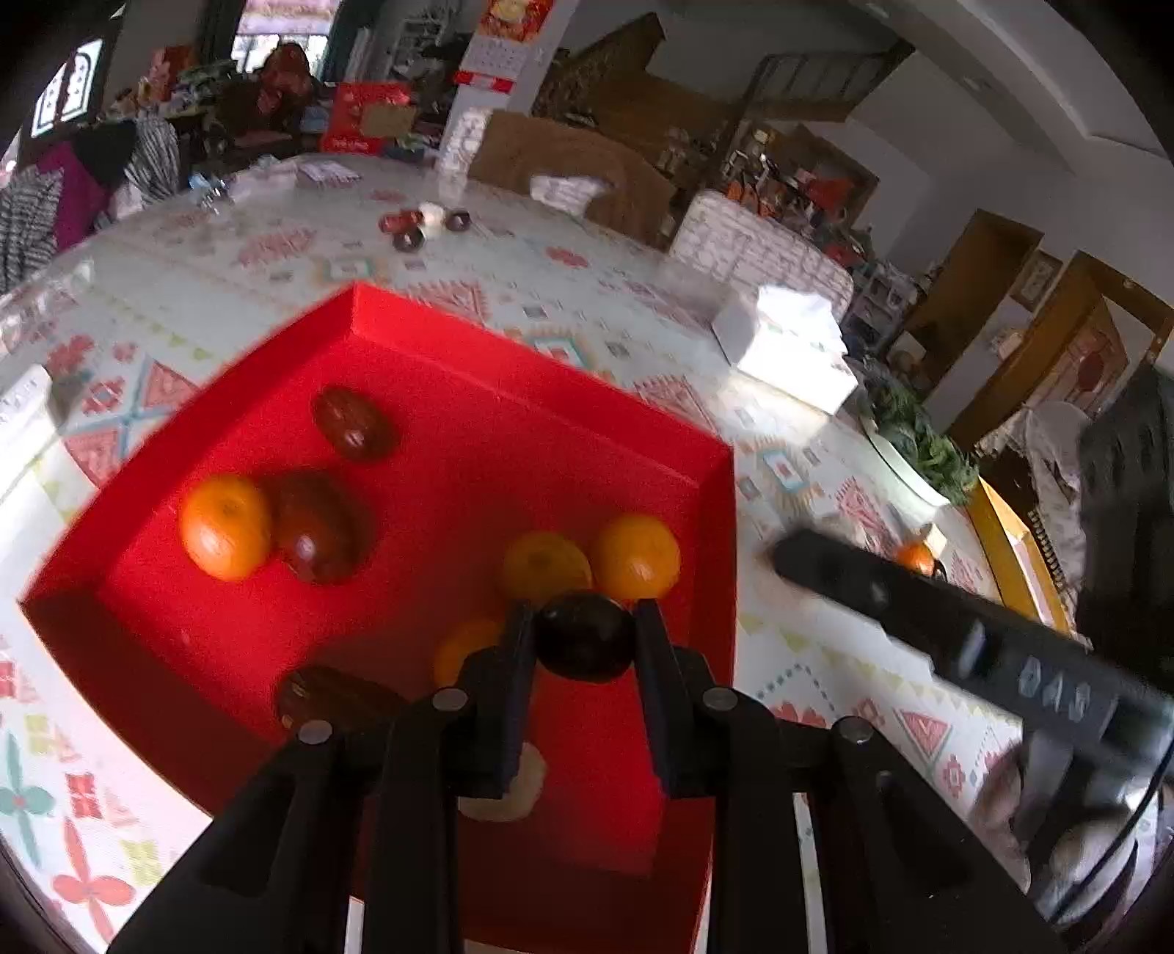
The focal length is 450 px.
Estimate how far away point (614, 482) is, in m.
0.232
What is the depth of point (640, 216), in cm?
76.8
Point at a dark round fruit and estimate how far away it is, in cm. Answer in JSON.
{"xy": [585, 637], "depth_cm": 10.8}
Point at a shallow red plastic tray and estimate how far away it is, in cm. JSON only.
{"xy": [723, 514], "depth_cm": 21.0}
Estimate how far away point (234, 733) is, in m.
0.095
